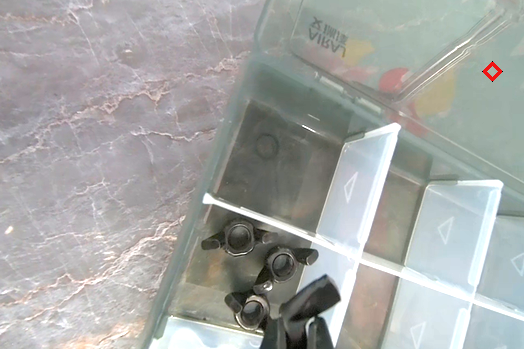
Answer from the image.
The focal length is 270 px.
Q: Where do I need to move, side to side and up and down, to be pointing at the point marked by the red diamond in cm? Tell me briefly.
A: Move the gripper 16.1 cm to the right and 6.3 cm up.
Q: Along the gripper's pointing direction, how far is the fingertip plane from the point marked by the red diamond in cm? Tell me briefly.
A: I'd say 17.4 cm.
